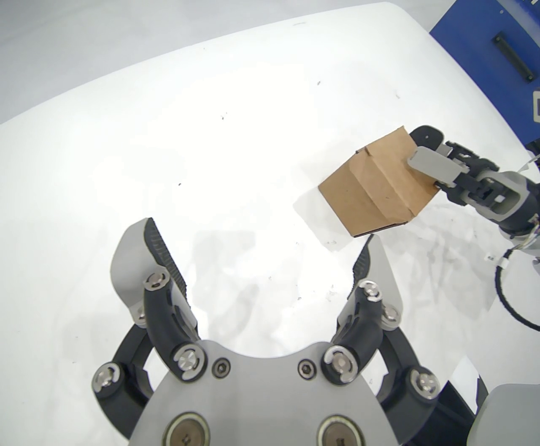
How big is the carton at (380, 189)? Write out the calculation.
Real span ≈ 8.8 cm
Endpoints: (357, 150), (401, 224)
Span in the image = √((401 − 357)² + (224 − 150)²) = 86 px
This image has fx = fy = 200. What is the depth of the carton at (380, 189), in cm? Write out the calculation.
Distance from the camera = focal length × real span ÷ span in the image = 200 × 8.8 ÷ 86 = 20.5 cm
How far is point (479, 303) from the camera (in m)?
0.280
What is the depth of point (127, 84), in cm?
25.4
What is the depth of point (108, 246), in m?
0.204
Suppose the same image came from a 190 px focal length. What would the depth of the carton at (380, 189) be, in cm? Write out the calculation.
Distance from the camera = focal length × real span ÷ span in the image = 190 × 8.8 ÷ 86 = 19.4 cm
